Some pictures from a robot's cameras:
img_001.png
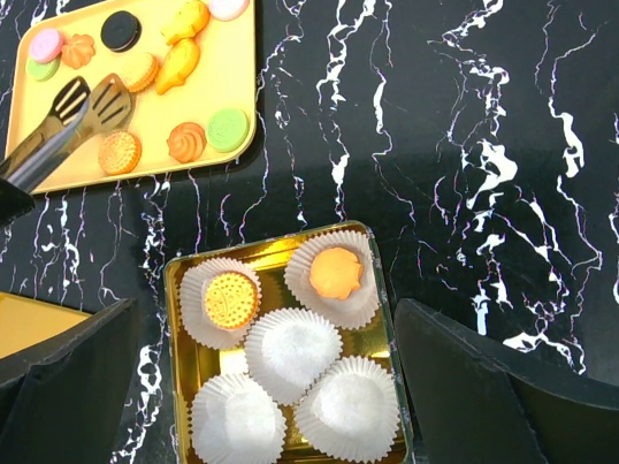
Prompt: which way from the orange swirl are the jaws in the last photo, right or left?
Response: right

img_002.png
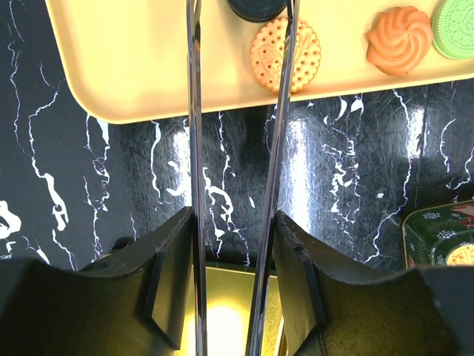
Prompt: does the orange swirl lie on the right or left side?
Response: right

